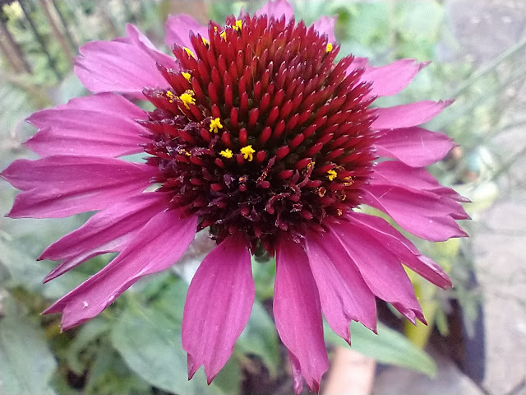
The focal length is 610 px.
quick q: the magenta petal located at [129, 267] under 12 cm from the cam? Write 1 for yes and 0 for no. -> 1
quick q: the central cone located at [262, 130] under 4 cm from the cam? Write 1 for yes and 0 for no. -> 0
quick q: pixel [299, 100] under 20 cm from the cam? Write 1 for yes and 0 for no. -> 1
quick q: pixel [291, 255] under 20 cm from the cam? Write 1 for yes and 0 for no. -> 1
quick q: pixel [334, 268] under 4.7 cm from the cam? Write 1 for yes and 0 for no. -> 0
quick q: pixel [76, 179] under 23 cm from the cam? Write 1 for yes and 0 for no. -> 1
